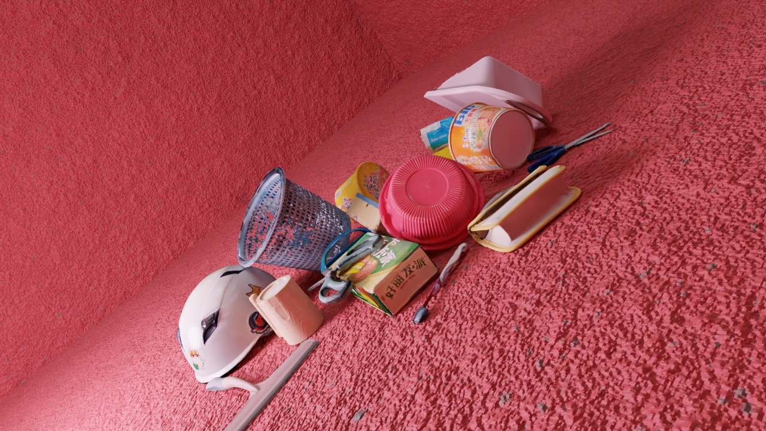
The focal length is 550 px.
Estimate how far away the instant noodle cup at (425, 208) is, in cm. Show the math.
Edge pixels: (378, 202), (484, 202)
True span across the view ≈ 18.9 cm
Span in pixels = 484 − 378 = 106 px
Depth = focal length × true span / span in pixels = 550 × 18.9 / 106 = 98.1 cm
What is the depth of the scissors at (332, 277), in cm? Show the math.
Edge pixels: (369, 231), (319, 300)
True span across the view ≈ 14.8 cm
Span in pixels = √((369 − 319)² + (300 − 231)²) = 85 px
Depth = focal length × true span / span in pixels = 550 × 14.8 / 85 = 95.8 cm
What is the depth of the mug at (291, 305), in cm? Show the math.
Edge pixels: (268, 284), (309, 336)
True span across the view ≈ 12.5 cm
Span in pixels = √((309 − 268)² + (336 − 284)²) = 66 px
Depth = focal length × true span / span in pixels = 550 × 12.5 / 66 = 104.2 cm
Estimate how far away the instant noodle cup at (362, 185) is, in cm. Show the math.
Edge pixels: (382, 166), (343, 210)
True span across the view ≈ 14.7 cm
Span in pixels = √((382 − 343)² + (210 − 166)²) = 59 px
Depth = focal length × true span / span in pixels = 550 × 14.7 / 59 = 137.0 cm
